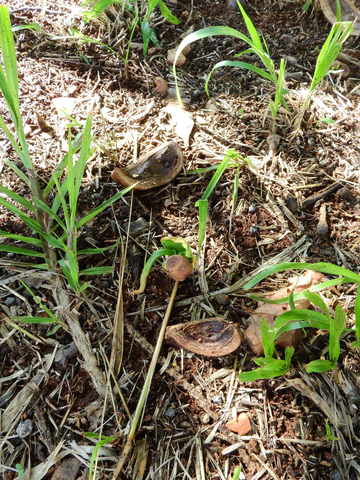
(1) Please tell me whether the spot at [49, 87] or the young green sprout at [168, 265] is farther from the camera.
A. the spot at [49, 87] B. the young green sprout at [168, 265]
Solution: A. the spot at [49, 87]
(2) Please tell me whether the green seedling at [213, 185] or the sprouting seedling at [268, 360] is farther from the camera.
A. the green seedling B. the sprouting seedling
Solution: A. the green seedling
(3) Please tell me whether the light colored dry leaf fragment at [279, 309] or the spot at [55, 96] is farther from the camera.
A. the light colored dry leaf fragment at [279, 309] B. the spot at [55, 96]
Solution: B. the spot at [55, 96]
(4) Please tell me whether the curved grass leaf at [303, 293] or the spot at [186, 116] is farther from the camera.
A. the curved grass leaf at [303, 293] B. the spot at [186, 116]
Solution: B. the spot at [186, 116]
